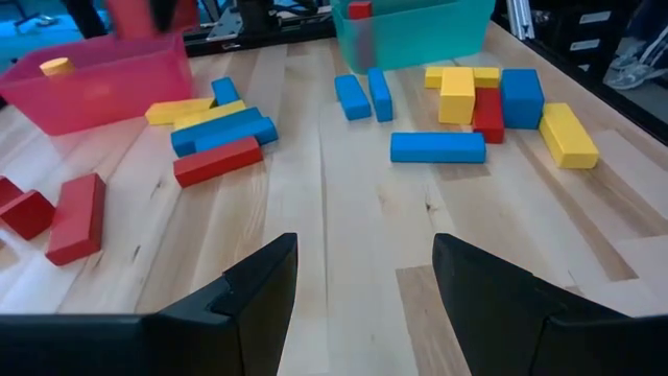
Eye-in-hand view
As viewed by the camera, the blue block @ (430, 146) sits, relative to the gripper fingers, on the right.
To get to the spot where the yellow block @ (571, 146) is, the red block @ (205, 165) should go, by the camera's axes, 0.291 m to the right, 0.011 m up and 0.039 m back.
